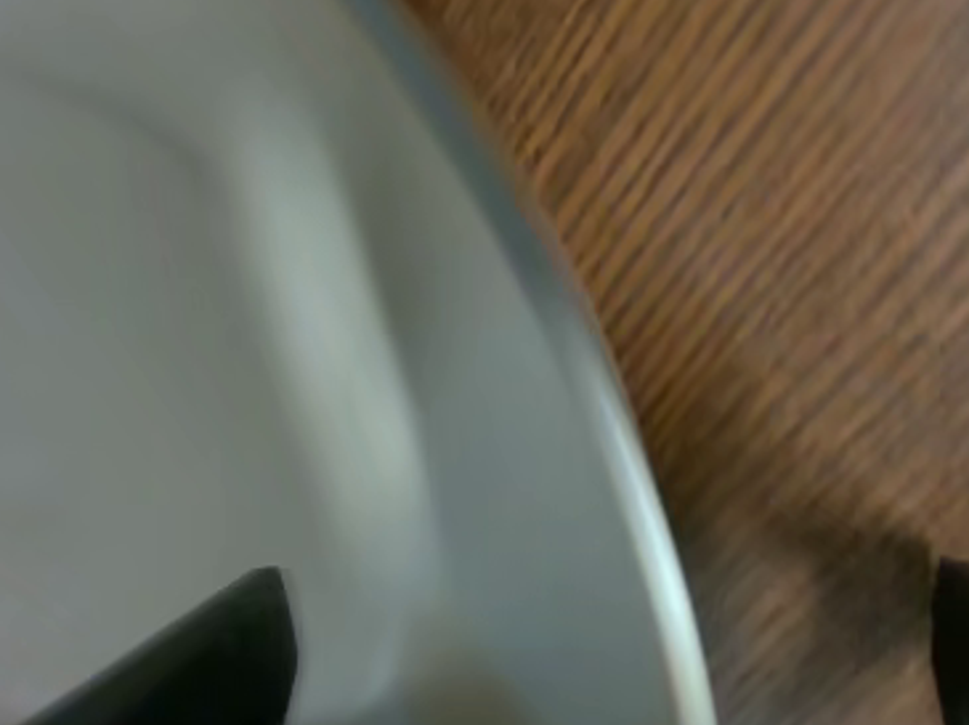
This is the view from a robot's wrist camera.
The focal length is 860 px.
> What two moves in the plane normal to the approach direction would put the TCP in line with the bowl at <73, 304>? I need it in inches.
2.6 inches to the left, then 1.0 inches up
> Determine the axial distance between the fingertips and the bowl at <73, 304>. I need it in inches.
approximately 1.0 inches
